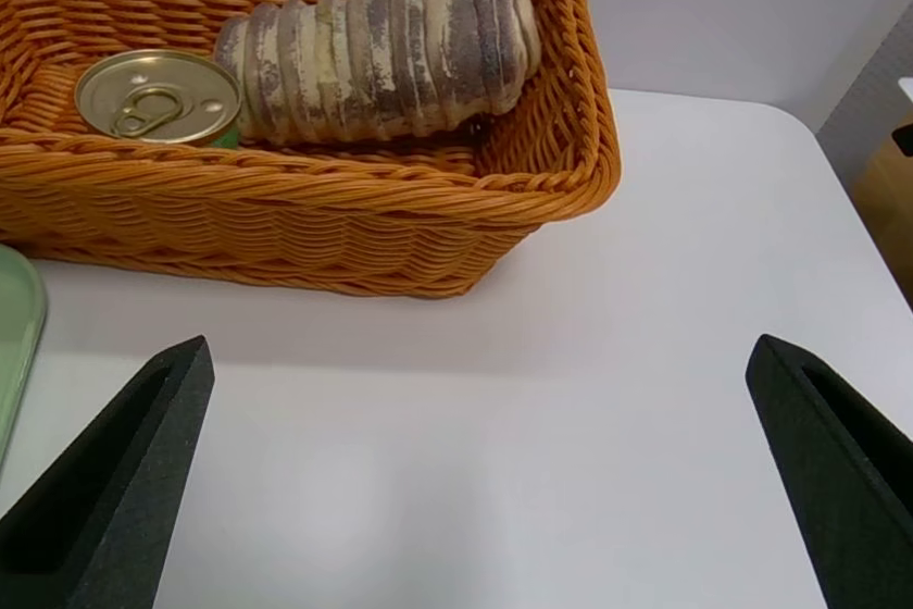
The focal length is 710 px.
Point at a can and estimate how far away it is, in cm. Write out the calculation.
Position in the image: (157, 95)
Opposite edges: (75, 89), (241, 102)
Size in the image = √((241 - 75)² + (102 - 89)²) = 167 px
Real size ≈ 6.8 cm
Distance from the camera = focal length × real size / size in the image = 710 × 6.8 / 167 = 28.9 cm
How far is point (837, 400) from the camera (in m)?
0.106
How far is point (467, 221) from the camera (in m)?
0.240
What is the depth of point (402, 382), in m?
0.302
